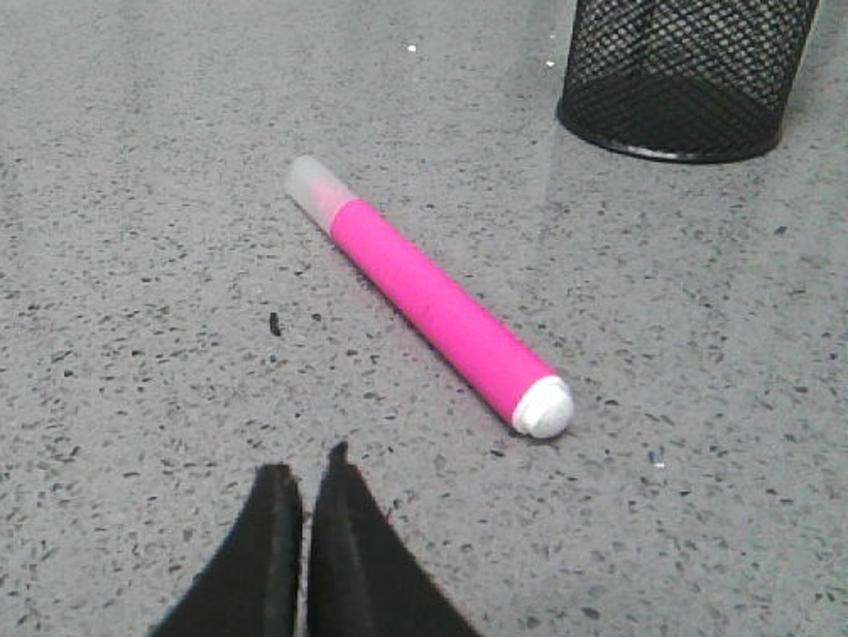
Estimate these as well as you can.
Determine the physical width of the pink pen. 16 millimetres
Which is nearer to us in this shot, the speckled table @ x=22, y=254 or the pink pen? The pink pen
